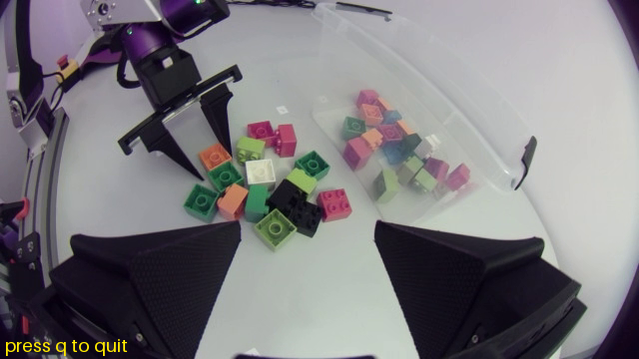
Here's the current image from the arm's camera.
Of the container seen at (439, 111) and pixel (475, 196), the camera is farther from pixel (475, 196).
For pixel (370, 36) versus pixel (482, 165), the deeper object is pixel (370, 36).
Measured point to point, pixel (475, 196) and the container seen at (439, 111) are 0.304 meters apart.
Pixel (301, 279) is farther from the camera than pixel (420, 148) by 0.029 meters.
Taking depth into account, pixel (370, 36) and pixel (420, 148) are 0.114 meters apart.
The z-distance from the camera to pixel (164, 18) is 0.149 meters.
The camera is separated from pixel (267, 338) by 0.174 meters.
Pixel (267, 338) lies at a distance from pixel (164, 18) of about 0.329 meters.
